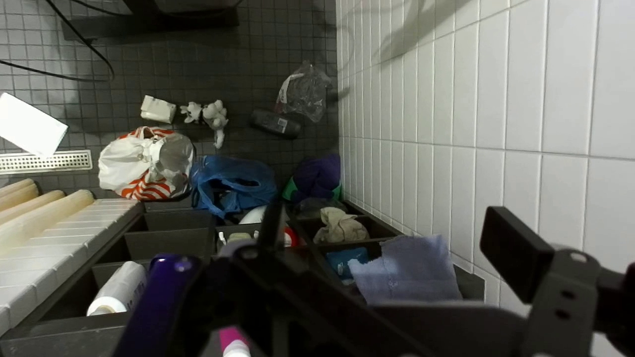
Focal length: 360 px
Planning a pinch grasp: is the striped bag at pixel (134, 164) narrower than the 0.6 metres finger gap?
Yep.
How far are the striped bag at pixel (134, 164) and the blue bag at pixel (240, 171) from each other? I need it in m. Just the number.
0.35
